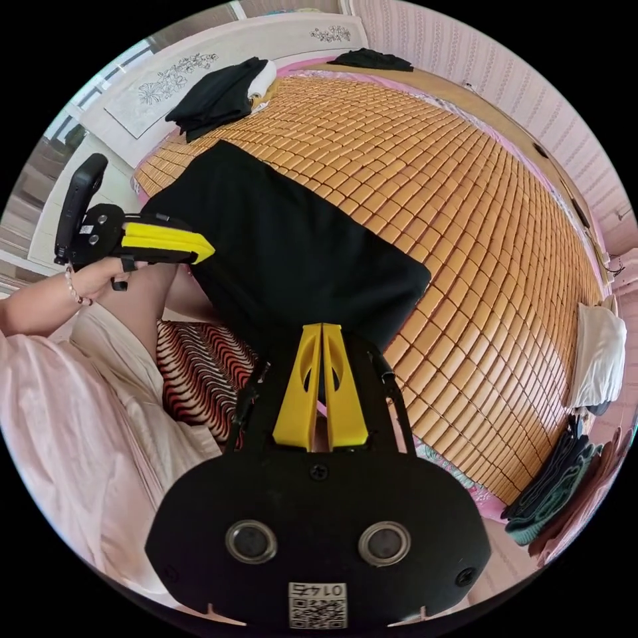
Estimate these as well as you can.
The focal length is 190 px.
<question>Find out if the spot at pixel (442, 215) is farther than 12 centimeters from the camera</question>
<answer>Yes</answer>
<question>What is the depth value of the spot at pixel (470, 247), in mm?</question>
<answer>208</answer>
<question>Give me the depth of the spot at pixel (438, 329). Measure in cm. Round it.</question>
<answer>20</answer>
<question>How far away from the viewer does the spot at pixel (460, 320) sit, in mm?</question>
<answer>201</answer>
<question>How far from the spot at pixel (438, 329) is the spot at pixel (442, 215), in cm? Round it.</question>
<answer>18</answer>
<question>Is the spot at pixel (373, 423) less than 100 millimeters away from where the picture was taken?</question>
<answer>Yes</answer>
